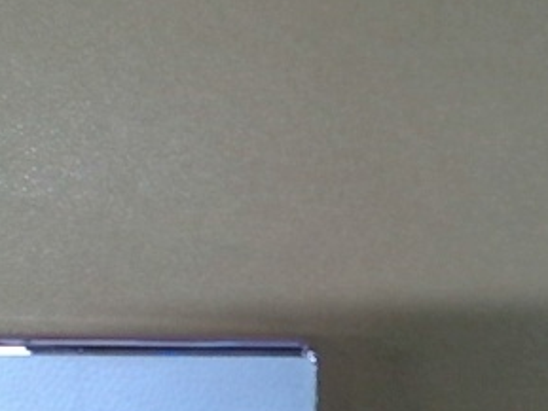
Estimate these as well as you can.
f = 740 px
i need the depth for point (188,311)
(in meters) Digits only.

0.151

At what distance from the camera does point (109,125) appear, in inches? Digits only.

6.1

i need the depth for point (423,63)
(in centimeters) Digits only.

15.6

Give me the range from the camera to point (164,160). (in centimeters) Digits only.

15.3

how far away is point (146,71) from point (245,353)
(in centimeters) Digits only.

6.2

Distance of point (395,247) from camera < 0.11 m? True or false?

false

